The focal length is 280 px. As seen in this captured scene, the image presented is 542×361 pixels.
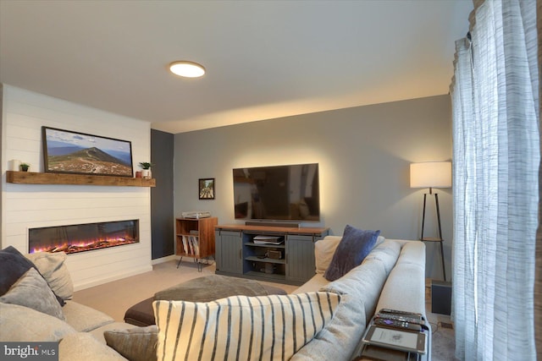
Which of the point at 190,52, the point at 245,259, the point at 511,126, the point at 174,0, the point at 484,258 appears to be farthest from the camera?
the point at 245,259

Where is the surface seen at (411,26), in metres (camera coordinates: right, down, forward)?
(1.04, -1.14, 2.05)

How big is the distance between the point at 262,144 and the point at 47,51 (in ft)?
9.81

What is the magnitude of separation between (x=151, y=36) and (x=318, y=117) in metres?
2.70

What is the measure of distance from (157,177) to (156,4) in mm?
3911

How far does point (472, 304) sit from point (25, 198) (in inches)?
175

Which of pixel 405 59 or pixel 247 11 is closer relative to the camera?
pixel 247 11

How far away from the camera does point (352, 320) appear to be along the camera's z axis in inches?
41.4

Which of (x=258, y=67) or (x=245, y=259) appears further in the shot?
(x=245, y=259)

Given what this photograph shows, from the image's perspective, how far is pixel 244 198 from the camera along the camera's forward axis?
4.71 m

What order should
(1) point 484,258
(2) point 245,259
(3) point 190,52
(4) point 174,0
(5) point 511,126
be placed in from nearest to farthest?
1. (5) point 511,126
2. (1) point 484,258
3. (4) point 174,0
4. (3) point 190,52
5. (2) point 245,259

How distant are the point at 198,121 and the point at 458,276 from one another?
409 centimetres

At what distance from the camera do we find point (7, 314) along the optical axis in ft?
3.42

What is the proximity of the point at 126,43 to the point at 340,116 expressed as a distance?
2.90 m

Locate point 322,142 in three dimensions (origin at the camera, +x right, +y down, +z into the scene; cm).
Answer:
(79, -58, 424)

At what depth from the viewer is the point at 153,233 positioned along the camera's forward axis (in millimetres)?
5090

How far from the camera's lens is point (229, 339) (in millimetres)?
769

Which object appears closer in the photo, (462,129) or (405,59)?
(462,129)

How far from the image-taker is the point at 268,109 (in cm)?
408

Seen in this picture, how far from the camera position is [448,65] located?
271 cm

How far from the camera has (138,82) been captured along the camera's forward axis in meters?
2.99

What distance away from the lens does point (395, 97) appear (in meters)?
3.64

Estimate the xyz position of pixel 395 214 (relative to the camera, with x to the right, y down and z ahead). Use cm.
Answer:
(167, 46, 373)
